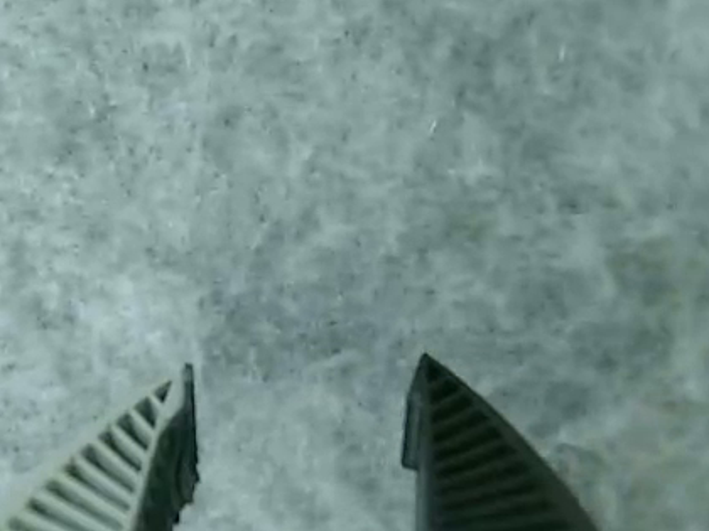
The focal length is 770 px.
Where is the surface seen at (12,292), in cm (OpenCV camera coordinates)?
(-5.6, 0.4, 12.0)

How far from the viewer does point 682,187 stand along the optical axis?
0.134 metres

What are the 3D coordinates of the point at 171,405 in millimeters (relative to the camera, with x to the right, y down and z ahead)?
(-27, 20, 109)

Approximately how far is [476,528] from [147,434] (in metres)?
0.045

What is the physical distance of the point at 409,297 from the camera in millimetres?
130

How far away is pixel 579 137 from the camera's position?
0.427ft

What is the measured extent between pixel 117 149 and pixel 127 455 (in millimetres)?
49

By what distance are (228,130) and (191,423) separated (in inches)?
1.83

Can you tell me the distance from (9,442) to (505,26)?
0.350 feet

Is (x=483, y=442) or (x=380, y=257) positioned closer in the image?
(x=483, y=442)

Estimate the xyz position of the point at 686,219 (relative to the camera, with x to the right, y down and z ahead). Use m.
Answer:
(0.054, -0.007, 0.134)

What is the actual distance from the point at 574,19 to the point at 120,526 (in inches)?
4.01

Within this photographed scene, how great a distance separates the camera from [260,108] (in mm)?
122

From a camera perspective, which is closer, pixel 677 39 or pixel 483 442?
pixel 483 442

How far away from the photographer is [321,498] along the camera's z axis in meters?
0.133

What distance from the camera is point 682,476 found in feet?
0.462

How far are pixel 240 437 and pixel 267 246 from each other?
3.3 centimetres

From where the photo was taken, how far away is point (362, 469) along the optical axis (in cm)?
13.3

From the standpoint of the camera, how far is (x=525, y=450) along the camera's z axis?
0.105 meters

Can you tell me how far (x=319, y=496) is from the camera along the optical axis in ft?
0.437
